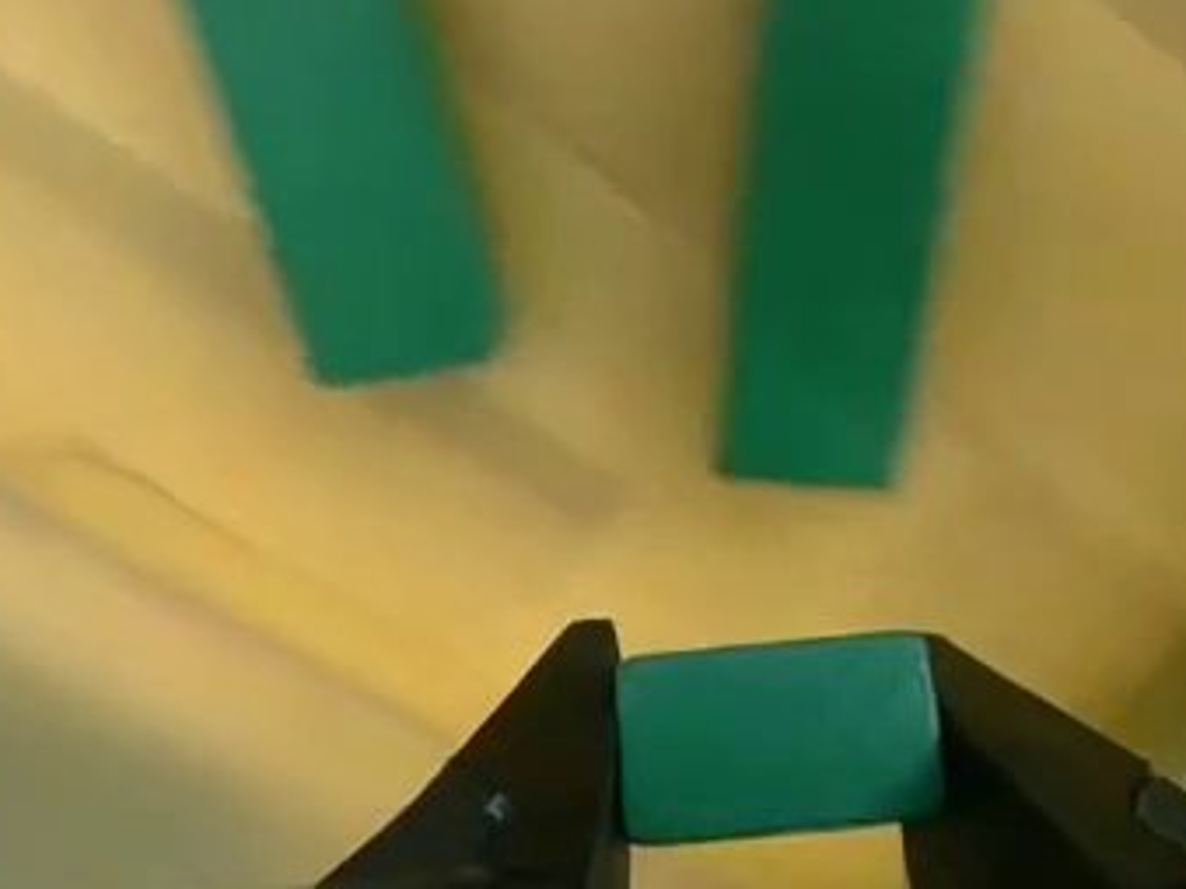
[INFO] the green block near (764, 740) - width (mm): 14
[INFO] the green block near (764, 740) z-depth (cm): 9
